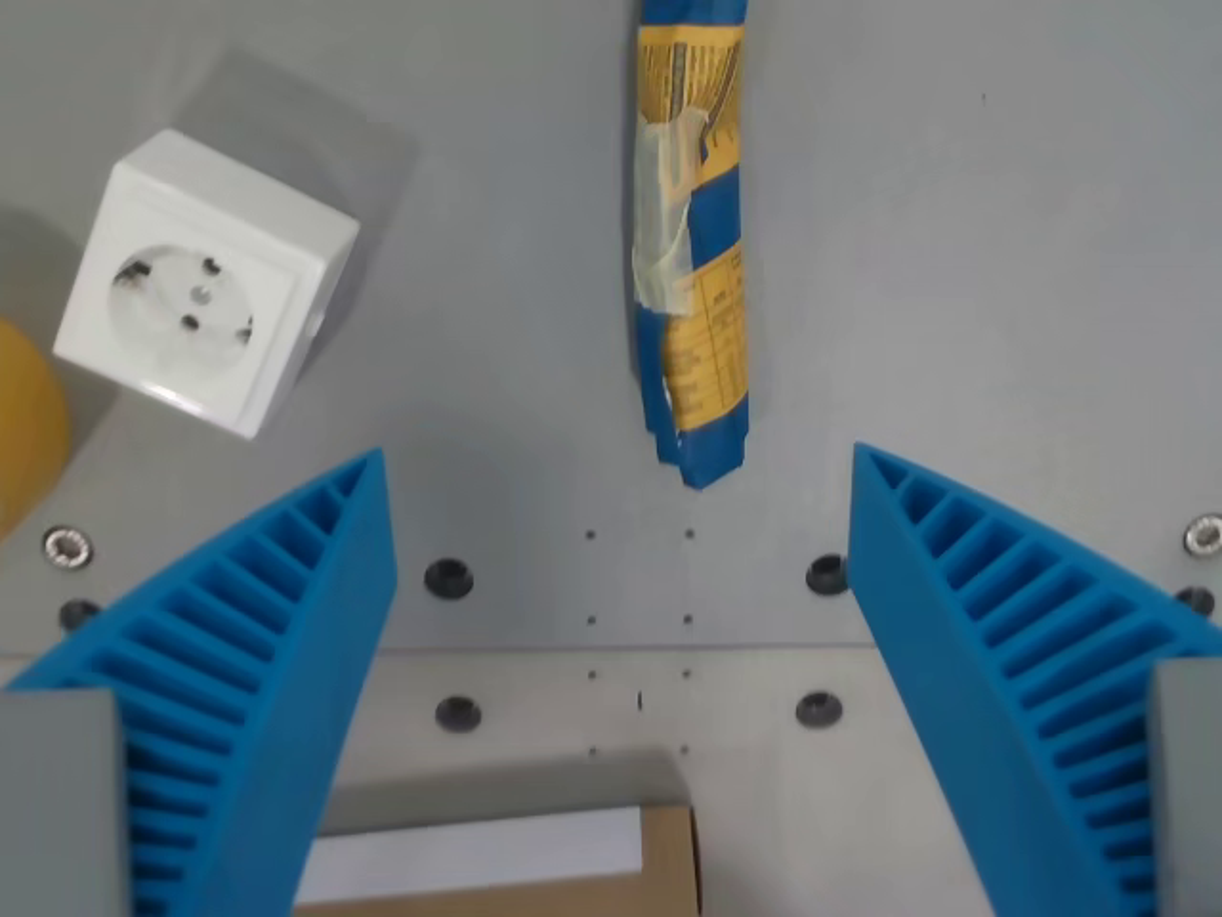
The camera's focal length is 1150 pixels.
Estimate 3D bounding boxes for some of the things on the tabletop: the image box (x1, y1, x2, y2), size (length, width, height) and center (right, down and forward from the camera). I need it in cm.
- white power socket: [55, 130, 359, 437], [6.4, 6.4, 5.1], [-11.7, -5.3, 35.0] cm

